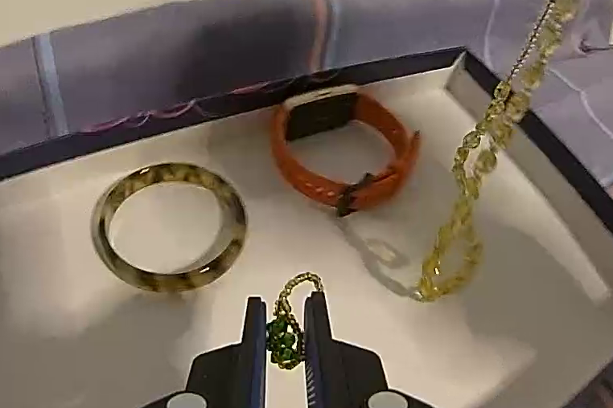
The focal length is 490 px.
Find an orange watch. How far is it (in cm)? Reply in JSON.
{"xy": [308, 115], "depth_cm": 24.0}
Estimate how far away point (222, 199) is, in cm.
21.4
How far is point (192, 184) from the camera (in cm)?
22.2
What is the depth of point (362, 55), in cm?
32.5
